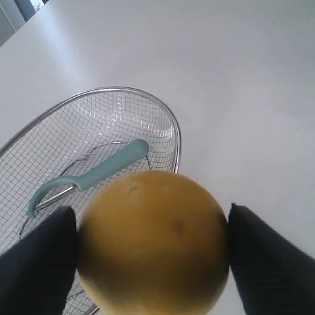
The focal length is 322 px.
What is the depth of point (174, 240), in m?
0.100
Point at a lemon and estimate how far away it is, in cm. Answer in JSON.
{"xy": [152, 243], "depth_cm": 9.9}
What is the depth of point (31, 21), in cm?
66.8
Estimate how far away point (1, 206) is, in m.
0.382
